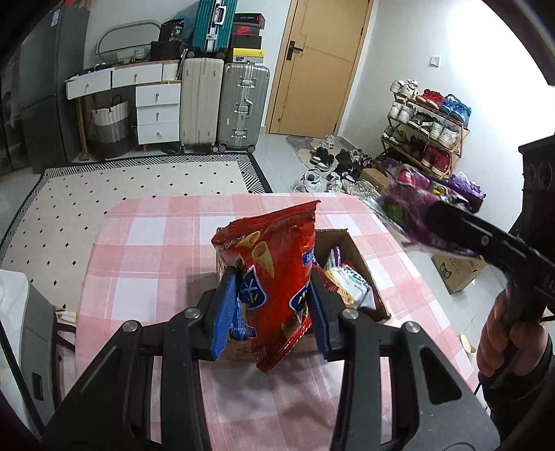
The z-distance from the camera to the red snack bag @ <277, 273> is 10.0 cm.
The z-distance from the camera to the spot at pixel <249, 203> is 53.7 cm.
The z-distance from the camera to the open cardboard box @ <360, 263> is 31.5 cm.
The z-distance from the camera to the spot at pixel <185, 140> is 154.3 cm.
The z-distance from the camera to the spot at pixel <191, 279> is 34.7 cm.
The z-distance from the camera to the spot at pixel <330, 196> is 62.5 cm.
